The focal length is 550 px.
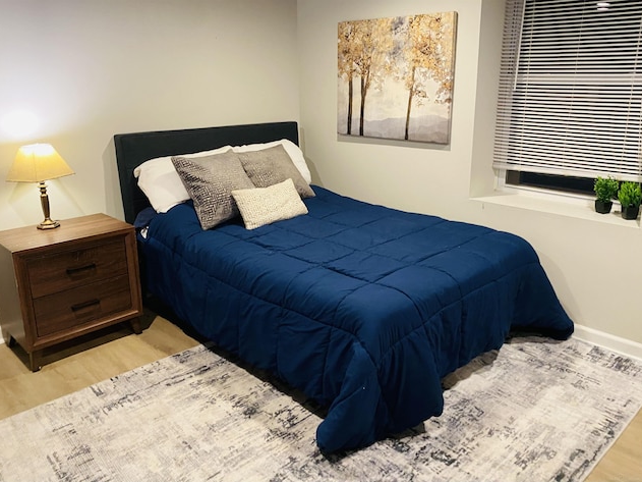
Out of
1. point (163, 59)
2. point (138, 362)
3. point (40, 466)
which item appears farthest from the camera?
point (163, 59)

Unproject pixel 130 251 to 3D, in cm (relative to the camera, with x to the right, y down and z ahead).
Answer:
(-105, 6, 303)

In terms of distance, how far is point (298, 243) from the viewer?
284 centimetres

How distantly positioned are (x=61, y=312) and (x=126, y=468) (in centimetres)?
108

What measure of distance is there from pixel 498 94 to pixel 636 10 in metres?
0.83

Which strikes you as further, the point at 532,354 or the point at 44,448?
the point at 532,354

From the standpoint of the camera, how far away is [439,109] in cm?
339

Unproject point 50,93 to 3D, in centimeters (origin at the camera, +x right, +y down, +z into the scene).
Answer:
(-151, -82, 305)

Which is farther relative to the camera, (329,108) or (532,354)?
(329,108)

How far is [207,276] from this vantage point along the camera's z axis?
2.83m

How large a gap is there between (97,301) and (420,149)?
7.12 feet

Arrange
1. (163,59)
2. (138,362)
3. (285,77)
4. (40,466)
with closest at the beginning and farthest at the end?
(40,466), (138,362), (163,59), (285,77)

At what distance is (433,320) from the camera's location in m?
2.31

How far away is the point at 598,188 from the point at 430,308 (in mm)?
1390

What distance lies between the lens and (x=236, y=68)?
3872 mm

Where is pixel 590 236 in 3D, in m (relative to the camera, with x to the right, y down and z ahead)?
(1.45, -0.02, 2.93)

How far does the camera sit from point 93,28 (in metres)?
3.16

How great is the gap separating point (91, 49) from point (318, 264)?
1.90 meters

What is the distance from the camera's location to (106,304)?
2999 mm

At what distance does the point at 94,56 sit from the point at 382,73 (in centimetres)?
178

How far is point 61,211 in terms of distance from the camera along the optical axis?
3.22 metres

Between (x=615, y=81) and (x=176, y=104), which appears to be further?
(x=176, y=104)

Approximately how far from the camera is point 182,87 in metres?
3.62
